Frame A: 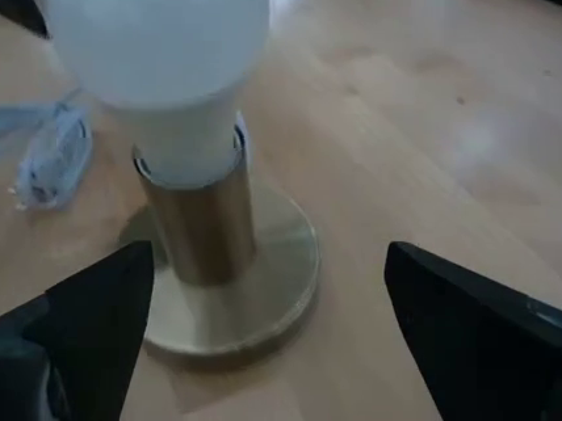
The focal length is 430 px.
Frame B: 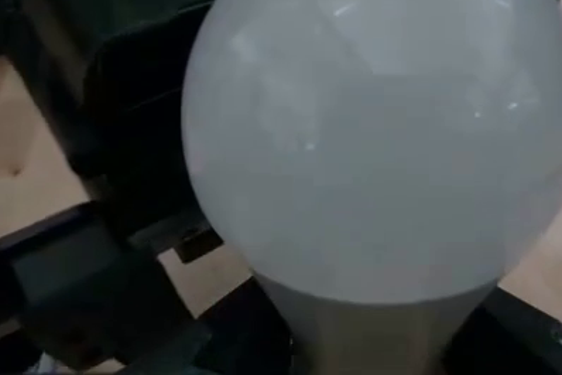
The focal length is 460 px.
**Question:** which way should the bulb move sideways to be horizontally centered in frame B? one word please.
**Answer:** left

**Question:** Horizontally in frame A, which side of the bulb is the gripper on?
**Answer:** right

